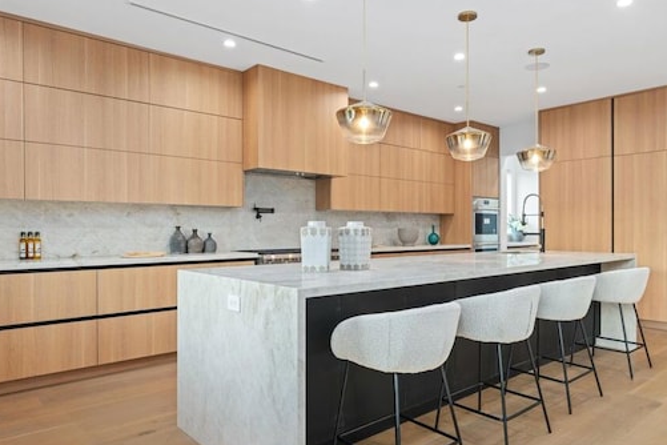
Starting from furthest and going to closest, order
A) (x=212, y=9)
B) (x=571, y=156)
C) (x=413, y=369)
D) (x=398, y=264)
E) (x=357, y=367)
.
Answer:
(x=571, y=156)
(x=212, y=9)
(x=398, y=264)
(x=357, y=367)
(x=413, y=369)

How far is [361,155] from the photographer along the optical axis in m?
5.98

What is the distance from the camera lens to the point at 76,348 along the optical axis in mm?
3617

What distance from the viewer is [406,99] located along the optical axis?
592 centimetres

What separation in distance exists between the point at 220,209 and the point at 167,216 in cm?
56

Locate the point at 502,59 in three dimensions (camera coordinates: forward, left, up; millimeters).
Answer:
(4453, -1610, 1548)

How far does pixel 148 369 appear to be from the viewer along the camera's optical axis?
3940 millimetres

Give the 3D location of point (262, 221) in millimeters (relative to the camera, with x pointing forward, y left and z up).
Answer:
(5402, 787, 5)

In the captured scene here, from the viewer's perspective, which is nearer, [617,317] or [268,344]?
[268,344]

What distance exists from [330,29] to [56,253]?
2968 millimetres

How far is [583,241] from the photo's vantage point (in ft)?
19.2

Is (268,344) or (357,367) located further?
(357,367)

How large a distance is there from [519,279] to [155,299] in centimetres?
290

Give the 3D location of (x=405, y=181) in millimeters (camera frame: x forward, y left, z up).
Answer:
(6505, -998, 558)

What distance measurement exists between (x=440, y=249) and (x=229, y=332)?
4612mm

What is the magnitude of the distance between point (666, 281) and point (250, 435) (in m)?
5.05

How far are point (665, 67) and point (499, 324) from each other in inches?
154

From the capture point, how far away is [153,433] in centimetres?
267

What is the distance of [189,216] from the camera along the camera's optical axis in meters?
4.87

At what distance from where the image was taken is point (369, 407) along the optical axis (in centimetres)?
254

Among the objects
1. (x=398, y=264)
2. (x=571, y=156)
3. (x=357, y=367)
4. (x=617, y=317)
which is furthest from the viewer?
(x=571, y=156)

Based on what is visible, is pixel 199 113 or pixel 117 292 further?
pixel 199 113

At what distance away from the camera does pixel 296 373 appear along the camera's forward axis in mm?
1848
